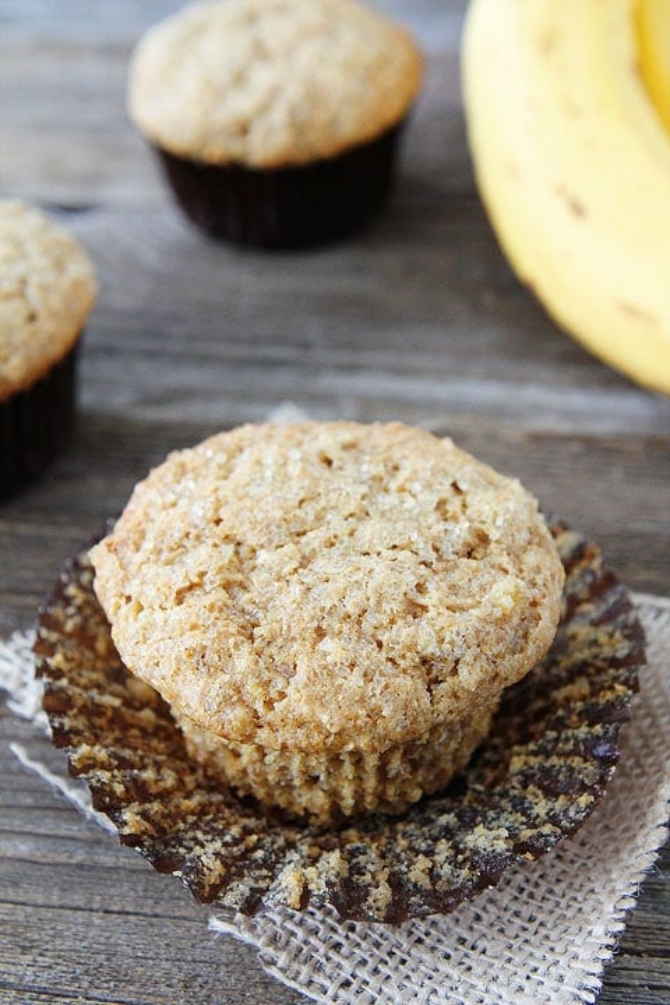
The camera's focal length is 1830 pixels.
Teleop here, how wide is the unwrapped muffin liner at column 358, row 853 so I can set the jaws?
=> 8.9 cm
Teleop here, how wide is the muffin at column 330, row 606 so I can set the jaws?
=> 7.4 cm
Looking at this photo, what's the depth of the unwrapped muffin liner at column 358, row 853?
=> 29.1 cm
